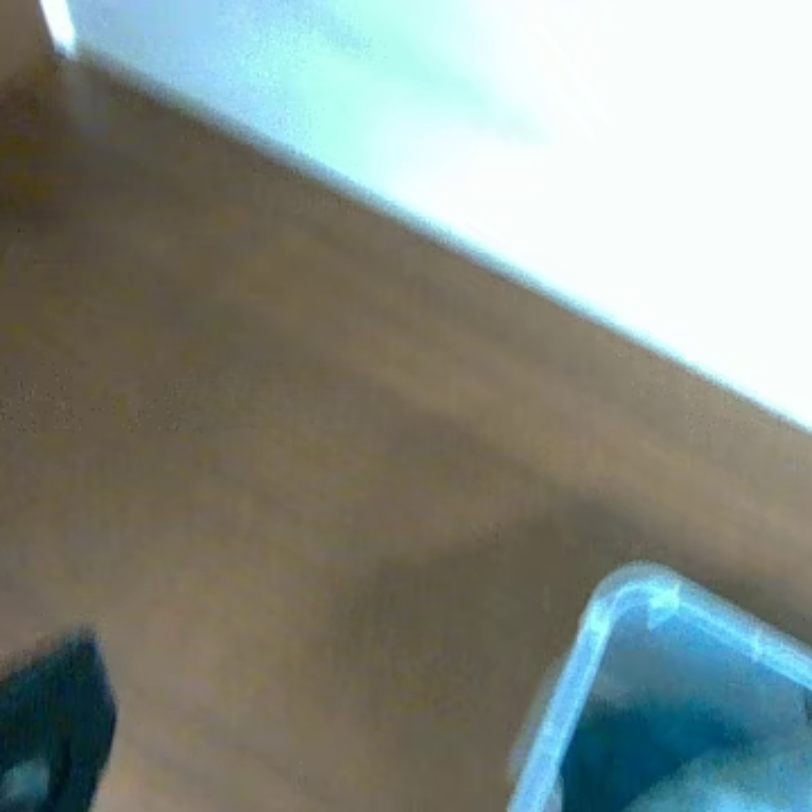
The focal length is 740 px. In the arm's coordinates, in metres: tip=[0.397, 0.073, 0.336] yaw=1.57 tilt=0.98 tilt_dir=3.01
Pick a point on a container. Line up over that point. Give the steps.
Container: at (677, 691)
Where the gripper would land: (344, 780)
Error right in the image: about 0.164 m
Error up in the image: about 0.040 m
Image right, in the arm's axes = (cos(yaw), sin(yaw)) = (cos(1.57), sin(1.57)) = (0.001, 1.000)
Image up, in the arm's axes = (-sin(yaw), cos(yaw)) = (-1.000, 0.001)
Move = error right * image right + error up * image up = 0.164 * (0.001, 1.000) + 0.040 * (-1.000, 0.001) = (-0.040, 0.164) m
New position = tip + move = (0.397, 0.073) + (-0.040, 0.164) = (0.357, 0.237) m
Length of the move = sqrt((-0.040)^2 + 0.164^2) = 0.169 m
Lined up before the move (within 0.02 m)? 0.169 >= 0.02, so no
